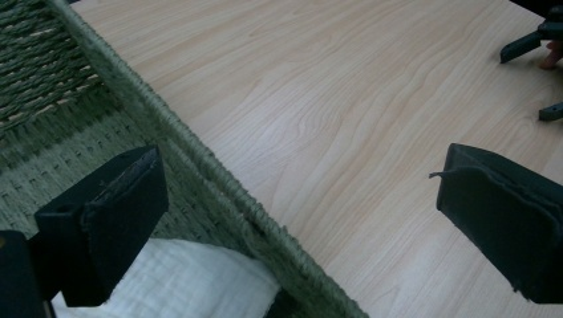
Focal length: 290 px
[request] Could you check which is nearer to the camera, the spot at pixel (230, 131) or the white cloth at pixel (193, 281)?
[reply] The white cloth at pixel (193, 281).
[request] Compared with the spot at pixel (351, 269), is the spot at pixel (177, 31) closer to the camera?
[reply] No.
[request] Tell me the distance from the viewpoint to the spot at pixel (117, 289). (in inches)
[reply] 6.2 inches.
